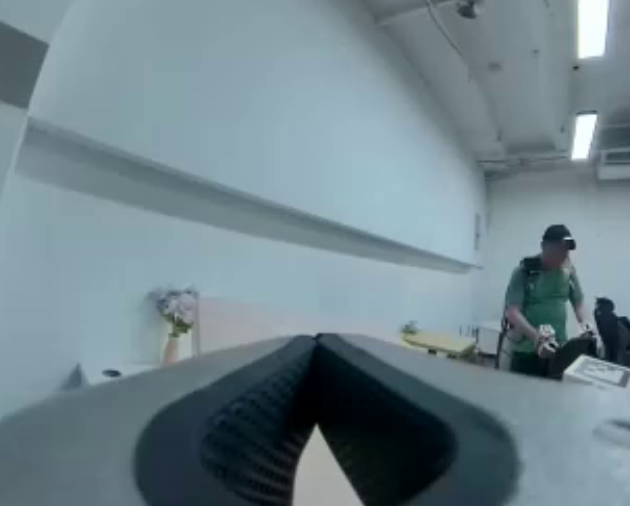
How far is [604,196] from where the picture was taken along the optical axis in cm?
371.9

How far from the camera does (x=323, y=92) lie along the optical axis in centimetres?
154.4

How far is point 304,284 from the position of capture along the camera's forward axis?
177.7 centimetres

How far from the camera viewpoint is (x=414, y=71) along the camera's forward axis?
2451mm

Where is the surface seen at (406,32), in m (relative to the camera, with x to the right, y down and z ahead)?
(0.755, -1.753, 2.077)

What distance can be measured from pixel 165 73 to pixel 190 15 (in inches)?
10.98

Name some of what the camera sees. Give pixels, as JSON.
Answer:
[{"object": "board", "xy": [327, 490]}]

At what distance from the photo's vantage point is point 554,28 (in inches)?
71.93

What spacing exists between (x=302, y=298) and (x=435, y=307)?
214.0cm

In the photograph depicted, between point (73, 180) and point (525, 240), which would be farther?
point (525, 240)

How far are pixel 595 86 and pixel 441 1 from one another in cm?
229.1

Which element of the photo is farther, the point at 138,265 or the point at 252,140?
the point at 252,140

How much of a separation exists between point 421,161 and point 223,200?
1895 mm

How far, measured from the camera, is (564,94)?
2603mm

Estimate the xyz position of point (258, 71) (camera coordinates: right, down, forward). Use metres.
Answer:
(-0.250, -0.780, 1.205)

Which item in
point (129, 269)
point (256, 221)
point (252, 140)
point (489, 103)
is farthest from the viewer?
point (489, 103)

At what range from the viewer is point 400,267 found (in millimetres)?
2649

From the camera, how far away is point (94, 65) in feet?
2.383
